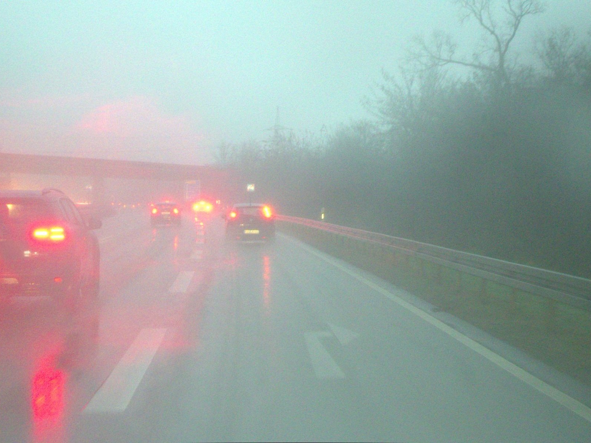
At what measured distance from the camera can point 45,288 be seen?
1528 cm

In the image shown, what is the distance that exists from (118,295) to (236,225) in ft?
85.7

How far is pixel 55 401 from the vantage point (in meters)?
15.1

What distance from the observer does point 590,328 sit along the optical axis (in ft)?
53.2

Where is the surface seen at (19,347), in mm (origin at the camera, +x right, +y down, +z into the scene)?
(-3318, 1505, 15165)

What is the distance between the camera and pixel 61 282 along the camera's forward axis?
15.4m

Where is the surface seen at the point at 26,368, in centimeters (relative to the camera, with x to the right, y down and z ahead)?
(-325, 176, 1524)

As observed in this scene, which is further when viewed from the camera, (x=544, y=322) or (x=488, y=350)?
(x=544, y=322)

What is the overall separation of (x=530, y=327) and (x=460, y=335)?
3.33 feet

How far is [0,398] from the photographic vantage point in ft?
49.5

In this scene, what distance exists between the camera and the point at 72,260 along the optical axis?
15352mm

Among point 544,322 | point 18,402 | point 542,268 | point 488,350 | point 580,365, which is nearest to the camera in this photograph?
point 580,365

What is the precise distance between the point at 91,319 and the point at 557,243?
29.7m

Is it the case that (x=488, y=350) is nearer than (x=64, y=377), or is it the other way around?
(x=488, y=350)

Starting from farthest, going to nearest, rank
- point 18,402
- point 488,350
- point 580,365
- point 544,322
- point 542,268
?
1. point 542,268
2. point 544,322
3. point 18,402
4. point 488,350
5. point 580,365

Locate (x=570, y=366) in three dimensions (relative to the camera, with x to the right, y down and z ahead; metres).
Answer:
(2.58, 1.35, 11.89)

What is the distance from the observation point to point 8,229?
15.2 metres

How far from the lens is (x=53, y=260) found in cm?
1530

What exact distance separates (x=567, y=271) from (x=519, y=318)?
23.2 metres

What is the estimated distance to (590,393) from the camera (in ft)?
33.6

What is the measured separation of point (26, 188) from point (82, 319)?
172 centimetres

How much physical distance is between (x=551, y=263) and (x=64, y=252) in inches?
1073

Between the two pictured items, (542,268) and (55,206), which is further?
(542,268)
